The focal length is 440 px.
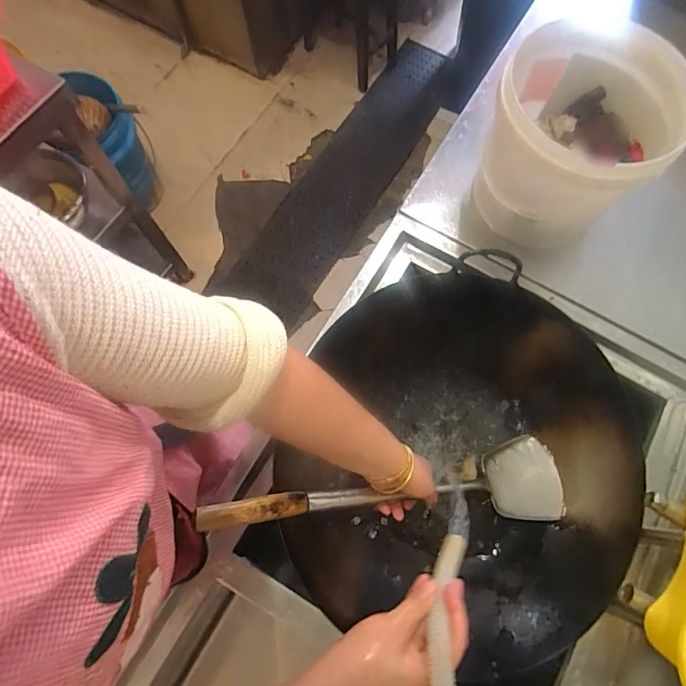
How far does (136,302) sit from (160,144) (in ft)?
5.061

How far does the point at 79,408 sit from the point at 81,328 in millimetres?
40

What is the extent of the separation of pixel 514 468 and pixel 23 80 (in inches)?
40.06

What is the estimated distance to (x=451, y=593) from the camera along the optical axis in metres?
0.393

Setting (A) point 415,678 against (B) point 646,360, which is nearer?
(A) point 415,678

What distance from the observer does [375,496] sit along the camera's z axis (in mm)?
557

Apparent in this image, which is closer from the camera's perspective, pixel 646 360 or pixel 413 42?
pixel 646 360

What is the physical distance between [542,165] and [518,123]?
2.26 inches

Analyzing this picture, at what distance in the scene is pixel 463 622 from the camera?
0.381m

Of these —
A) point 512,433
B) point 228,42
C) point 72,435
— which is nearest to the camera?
point 72,435

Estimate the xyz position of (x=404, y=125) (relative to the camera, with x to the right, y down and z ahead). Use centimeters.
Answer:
(23.1, -80.8, 163.5)

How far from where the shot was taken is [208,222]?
4.897 feet

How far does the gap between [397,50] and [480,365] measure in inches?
59.73

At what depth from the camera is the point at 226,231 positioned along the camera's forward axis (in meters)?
1.493

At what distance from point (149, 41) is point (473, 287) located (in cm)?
165.7

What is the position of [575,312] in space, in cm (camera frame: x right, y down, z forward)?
(35.6, -4.6, 65.6)

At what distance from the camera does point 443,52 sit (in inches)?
65.48

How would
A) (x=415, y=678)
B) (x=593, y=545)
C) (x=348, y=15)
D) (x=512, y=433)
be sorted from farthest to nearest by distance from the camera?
(x=348, y=15) → (x=512, y=433) → (x=593, y=545) → (x=415, y=678)

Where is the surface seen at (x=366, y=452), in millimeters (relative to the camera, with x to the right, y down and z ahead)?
(25, 114, 450)

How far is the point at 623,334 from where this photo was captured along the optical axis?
651 mm

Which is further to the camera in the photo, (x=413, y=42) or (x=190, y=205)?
(x=413, y=42)

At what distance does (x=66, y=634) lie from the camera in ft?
0.709

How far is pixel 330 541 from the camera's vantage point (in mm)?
629
